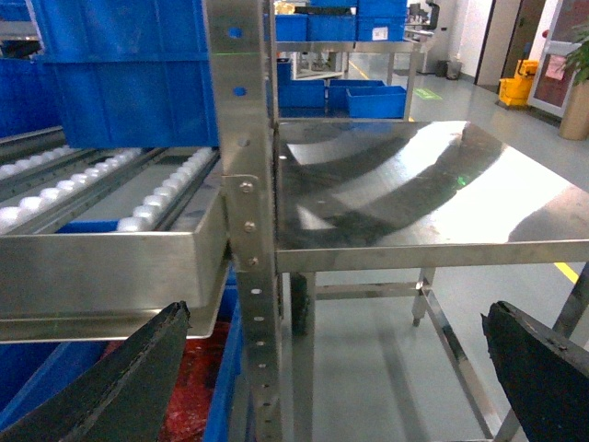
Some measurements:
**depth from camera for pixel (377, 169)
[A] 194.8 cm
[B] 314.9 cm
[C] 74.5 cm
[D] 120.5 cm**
C

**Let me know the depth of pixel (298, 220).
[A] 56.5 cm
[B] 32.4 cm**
A

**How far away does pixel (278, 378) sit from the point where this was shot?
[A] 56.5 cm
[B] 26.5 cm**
A

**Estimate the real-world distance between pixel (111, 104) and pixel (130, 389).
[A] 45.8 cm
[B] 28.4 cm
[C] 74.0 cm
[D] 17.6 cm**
C

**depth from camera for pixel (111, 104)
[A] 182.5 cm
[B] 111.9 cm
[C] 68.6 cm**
C

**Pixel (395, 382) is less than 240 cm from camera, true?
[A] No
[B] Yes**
B

